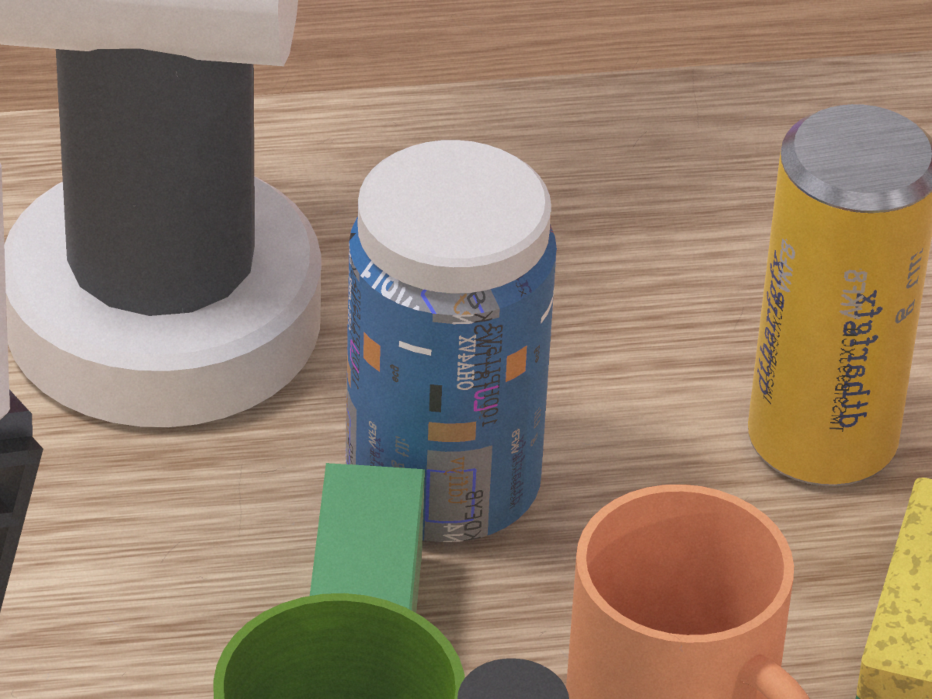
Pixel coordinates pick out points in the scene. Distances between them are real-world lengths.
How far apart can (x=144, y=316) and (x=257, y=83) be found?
127.7 centimetres

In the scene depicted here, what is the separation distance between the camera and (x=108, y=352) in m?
1.28

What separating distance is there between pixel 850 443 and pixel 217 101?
0.804ft

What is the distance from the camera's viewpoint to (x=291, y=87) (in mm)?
2555

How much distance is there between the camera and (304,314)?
4.277 ft

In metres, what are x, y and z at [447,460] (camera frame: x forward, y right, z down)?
(1.231, -0.006, 0.037)

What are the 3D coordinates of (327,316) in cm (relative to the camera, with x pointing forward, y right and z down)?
(134.6, -5.0, -1.2)

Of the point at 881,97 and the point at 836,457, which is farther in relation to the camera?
the point at 881,97

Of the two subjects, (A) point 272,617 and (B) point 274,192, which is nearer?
(A) point 272,617

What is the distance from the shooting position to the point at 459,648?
4.038 feet

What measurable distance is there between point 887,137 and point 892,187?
0.03 m

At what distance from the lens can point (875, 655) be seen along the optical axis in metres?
1.20

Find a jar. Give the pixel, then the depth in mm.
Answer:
(452, 331), 1191 mm

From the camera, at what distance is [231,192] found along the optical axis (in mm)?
1270

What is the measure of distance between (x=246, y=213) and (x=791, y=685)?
288mm

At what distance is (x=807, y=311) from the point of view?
123.6 centimetres

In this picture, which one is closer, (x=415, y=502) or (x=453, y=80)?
(x=415, y=502)

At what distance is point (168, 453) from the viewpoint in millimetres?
1292
